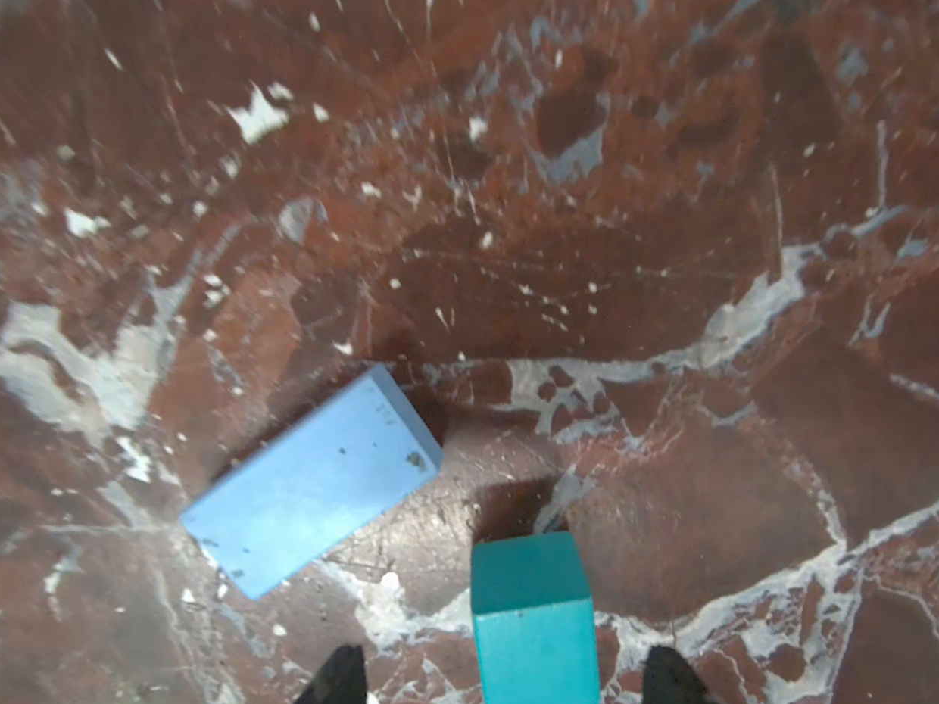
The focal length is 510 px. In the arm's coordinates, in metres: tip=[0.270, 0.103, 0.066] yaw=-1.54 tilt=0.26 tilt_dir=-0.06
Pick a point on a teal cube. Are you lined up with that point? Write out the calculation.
Teal cube: pixel (533, 625)
Where the gripper would land: (488, 519)
Gap right in the image ≈ 0.011 m
Gap up in the image ≈ -0.012 m
Image right, in the arm's axes = (cos(yaw), sin(yaw)) = (cos(-1.54), sin(-1.54)) = (0.031, -1.000)
Image up, in the arm's axes = (-sin(yaw), cos(yaw)) = (1.000, 0.031)
Move = gap right · image right + gap up · image up = 0.011 · (0.031, -1.000) + (-0.012) · (1.000, 0.031) = (-0.012, -0.011) m
New position = tip + move = (0.270, 0.103) + (-0.012, -0.011) = (0.258, 0.092) m
Distance to move = √((-0.012)² + (-0.011)²) = 0.016 m
Lined up (within 0.02 m)? 0.016 < 0.02, so yes
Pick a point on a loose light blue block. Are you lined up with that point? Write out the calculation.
Loose light blue block: pixel (313, 479)
Where the gripper would land: (488, 519)
Gap right in the image ≈ -0.043 m
Gap up in the image ≈ 0.018 m
Image right, in the arm's axes = (cos(yaw), sin(yaw)) = (cos(-1.54), sin(-1.54)) = (0.031, -1.000)
Image up, in the arm's axes = (-sin(yaw), cos(yaw)) = (1.000, 0.031)
Move = gap right · image right + gap up · image up = -0.043 · (0.031, -1.000) + 0.018 · (1.000, 0.031) = (0.017, 0.044) m
New position = tip + move = (0.270, 0.103) + (0.017, 0.044) = (0.287, 0.147) m
Distance to move = √(0.017² + 0.044²) = 0.047 m
Lined up (within 0.02 m)? 0.047 ≥ 0.02, so no
